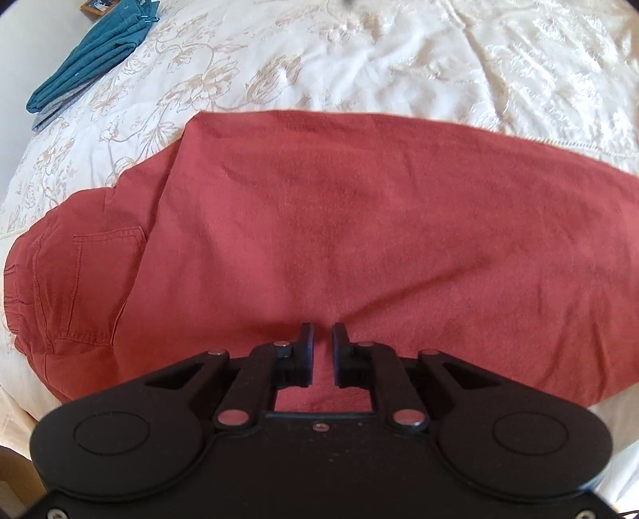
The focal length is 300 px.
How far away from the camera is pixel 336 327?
13.4 cm

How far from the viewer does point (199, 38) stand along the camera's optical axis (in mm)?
289

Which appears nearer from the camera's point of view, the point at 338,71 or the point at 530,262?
the point at 530,262

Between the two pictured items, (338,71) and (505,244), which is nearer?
(505,244)

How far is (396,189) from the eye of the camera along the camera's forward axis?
0.17 m

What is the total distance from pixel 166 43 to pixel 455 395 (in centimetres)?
51.0

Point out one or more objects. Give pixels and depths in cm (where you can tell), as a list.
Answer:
- red pants (340, 223): 16.5 cm
- folded teal garment (95, 52)
- white embroidered bedspread (359, 60): 22.1 cm

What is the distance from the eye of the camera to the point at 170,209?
0.19 meters

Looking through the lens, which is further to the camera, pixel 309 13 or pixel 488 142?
pixel 309 13

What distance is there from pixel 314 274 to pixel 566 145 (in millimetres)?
228

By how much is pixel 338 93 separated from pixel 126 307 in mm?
235

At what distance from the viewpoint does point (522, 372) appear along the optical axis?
122 millimetres

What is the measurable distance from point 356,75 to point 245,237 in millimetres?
167

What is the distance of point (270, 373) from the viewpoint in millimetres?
82

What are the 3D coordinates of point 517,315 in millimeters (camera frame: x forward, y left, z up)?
(130, -101, -29)

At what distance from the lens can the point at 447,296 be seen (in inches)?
5.67

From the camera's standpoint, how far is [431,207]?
0.527 feet

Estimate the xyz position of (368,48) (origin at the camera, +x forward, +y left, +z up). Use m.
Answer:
(0.224, -0.042, 0.198)
